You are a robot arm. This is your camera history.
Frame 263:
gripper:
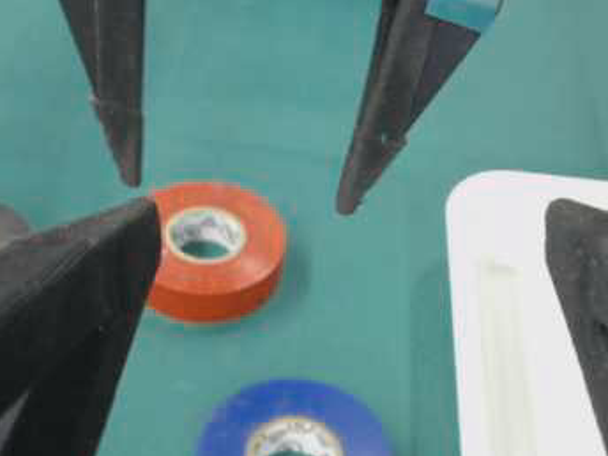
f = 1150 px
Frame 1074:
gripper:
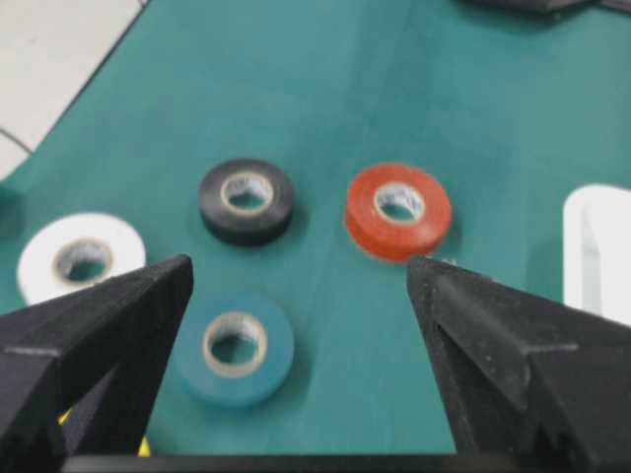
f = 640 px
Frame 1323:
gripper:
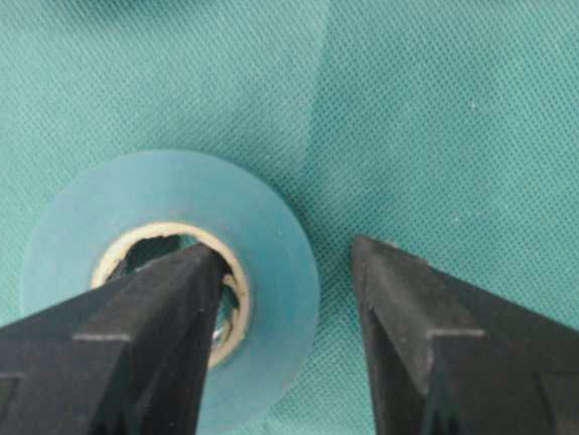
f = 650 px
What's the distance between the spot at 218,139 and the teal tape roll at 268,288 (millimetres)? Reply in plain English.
Around 42 millimetres, point to point.

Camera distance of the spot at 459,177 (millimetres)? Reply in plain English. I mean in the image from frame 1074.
I'd estimate 492 millimetres.

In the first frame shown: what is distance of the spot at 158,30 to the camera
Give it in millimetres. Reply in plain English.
It's about 664 millimetres away.

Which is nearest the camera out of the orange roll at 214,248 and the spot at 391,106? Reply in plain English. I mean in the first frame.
Looks like the spot at 391,106.

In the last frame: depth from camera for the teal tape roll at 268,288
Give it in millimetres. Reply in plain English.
I'd estimate 152 millimetres.

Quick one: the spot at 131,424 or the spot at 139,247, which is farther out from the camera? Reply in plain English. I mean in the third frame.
That would be the spot at 139,247.

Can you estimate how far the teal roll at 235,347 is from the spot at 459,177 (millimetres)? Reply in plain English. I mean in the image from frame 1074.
223 millimetres or so.

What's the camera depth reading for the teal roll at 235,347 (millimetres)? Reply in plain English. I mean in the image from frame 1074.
I'd say 387 millimetres.

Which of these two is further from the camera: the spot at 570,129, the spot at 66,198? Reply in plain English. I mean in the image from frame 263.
The spot at 570,129 lies farther out.

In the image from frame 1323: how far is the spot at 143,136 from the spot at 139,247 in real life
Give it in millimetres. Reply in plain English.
Around 32 millimetres.

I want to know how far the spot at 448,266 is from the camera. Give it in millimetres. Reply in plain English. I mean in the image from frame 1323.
The camera is 170 millimetres from the spot at 448,266.

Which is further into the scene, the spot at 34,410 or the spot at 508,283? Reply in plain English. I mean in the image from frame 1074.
It would be the spot at 508,283.

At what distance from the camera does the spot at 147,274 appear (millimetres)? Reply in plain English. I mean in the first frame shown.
Its depth is about 152 millimetres.

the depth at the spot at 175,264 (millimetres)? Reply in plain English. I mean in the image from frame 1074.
Depth: 140 millimetres.

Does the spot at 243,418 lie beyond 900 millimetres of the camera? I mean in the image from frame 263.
no

